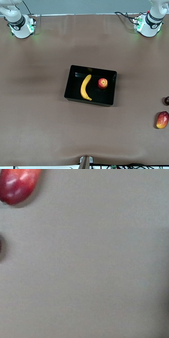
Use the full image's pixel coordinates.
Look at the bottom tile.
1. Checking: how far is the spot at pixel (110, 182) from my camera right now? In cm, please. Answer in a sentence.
The estimated depth of the spot at pixel (110, 182) from the camera is 62.3 cm.
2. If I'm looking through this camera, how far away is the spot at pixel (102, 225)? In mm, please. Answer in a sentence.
The spot at pixel (102, 225) lies at roughly 621 mm from the camera.
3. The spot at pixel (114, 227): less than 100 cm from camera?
yes
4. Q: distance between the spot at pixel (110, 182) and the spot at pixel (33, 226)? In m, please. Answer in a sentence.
A string stretched from the spot at pixel (110, 182) to the spot at pixel (33, 226) would measure 0.161 m.
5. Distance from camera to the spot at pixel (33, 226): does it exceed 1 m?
no
